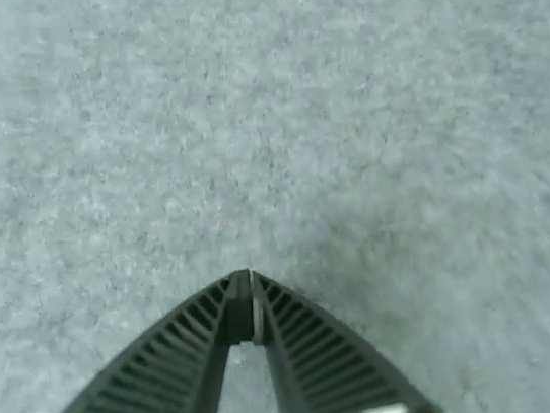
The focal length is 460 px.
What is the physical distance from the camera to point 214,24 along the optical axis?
0.993ft

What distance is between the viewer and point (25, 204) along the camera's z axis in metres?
0.234

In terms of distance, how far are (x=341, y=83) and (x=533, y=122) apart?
120 millimetres

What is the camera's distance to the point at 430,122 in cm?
27.7

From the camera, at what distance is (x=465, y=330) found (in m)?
0.220

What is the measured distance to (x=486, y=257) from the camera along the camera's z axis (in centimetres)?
23.8

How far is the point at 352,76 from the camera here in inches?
11.43

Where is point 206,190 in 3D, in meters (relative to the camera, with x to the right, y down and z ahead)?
(-0.037, -0.009, 0.245)

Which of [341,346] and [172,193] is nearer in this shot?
[341,346]

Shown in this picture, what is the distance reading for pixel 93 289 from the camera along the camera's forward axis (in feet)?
0.710

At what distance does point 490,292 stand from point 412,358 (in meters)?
0.055

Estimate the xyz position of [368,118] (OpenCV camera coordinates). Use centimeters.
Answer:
(5.7, -5.3, 27.6)

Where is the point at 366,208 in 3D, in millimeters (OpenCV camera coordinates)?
(50, 1, 246)

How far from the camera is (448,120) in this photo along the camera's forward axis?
0.916ft

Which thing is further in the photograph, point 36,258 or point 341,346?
point 36,258

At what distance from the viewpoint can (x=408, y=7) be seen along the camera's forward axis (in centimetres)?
32.4

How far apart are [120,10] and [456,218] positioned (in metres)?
0.247

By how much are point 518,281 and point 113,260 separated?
0.203 metres

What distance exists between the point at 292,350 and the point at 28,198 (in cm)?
19.2

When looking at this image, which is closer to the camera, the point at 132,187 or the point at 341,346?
the point at 341,346

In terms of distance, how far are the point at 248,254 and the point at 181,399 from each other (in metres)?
0.147

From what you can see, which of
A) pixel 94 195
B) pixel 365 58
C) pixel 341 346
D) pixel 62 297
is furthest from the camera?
pixel 365 58

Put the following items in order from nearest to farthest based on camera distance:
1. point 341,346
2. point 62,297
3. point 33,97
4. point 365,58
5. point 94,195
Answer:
point 341,346, point 62,297, point 94,195, point 33,97, point 365,58
